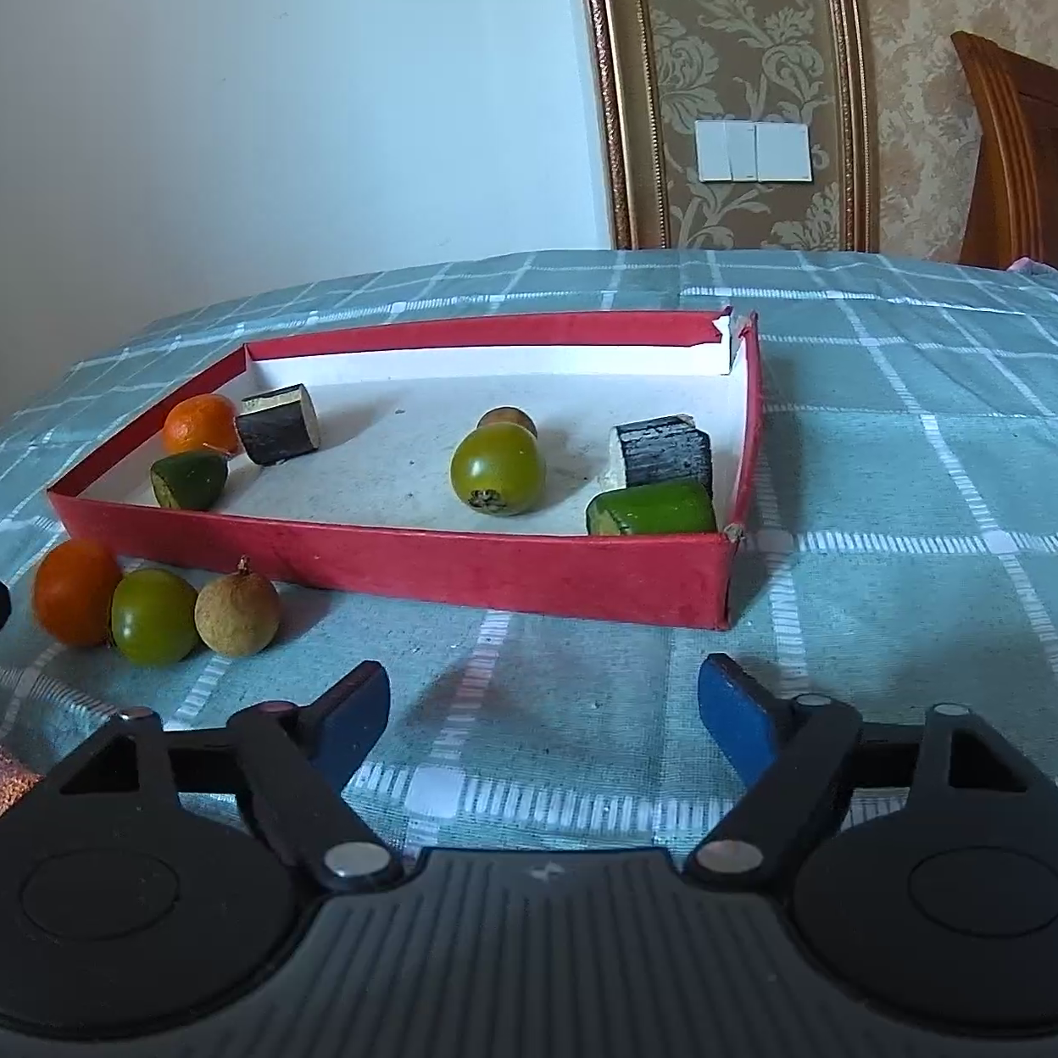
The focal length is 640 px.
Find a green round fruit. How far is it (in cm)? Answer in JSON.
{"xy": [497, 470], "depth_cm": 22.0}
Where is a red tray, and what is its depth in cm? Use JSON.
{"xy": [412, 550], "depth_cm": 18.3}
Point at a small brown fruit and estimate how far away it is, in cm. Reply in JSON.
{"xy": [237, 612], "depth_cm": 17.9}
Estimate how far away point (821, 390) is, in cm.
30.2
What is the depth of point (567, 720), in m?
0.159
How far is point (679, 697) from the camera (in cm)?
16.1
